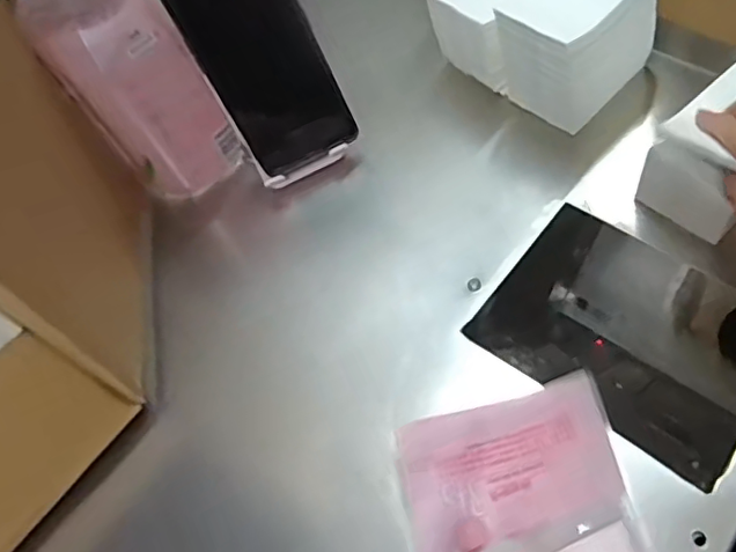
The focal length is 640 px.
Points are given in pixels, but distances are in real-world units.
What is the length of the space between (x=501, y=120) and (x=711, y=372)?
273mm

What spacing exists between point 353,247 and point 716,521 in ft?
0.98

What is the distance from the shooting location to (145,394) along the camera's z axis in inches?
17.51

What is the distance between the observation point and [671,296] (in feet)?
1.68

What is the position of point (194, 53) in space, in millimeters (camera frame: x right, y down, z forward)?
(-109, -148, 448)

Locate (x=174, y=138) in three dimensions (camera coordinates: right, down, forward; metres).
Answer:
(-0.128, -0.098, 0.479)

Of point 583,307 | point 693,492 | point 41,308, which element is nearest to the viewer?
point 693,492

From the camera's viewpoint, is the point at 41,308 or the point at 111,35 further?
the point at 111,35

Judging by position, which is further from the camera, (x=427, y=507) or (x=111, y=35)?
(x=111, y=35)

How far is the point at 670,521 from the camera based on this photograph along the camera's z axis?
1.071ft

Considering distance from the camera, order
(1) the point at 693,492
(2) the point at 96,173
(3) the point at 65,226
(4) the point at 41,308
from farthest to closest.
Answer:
(2) the point at 96,173, (3) the point at 65,226, (4) the point at 41,308, (1) the point at 693,492

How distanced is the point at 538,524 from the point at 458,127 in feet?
1.00

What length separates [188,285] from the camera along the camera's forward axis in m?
0.51

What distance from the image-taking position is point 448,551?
13.75 inches

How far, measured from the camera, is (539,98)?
18.20 inches

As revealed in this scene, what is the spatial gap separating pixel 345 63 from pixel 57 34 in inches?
8.99

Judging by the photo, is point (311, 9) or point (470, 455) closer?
point (470, 455)

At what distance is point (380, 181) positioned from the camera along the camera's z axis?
50.5 centimetres

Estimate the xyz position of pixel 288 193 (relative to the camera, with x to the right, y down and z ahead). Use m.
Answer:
(-0.057, -0.067, 0.529)

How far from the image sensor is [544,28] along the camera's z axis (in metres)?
0.41

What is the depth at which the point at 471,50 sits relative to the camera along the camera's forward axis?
48.0 centimetres

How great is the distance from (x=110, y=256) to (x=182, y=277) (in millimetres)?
74

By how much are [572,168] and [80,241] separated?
326 millimetres
